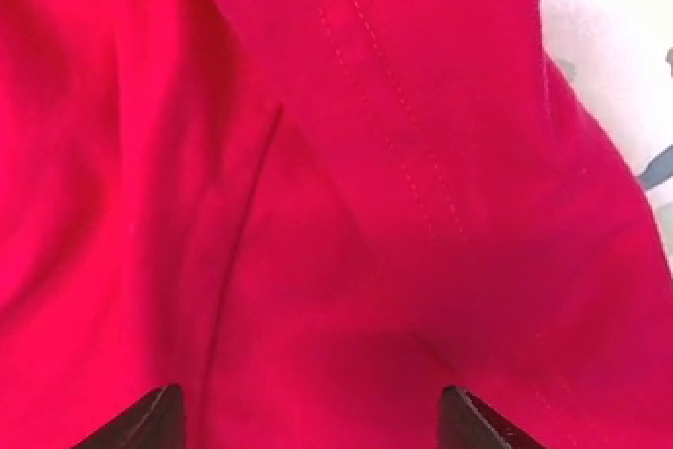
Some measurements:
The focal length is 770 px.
Question: Figure out the distance from the fingertips to the red cloth at [63, 125]. Give it in inches. Reply in plain English.
Answer: The straight-line distance between the gripper tips and the red cloth at [63, 125] is 3.4in.

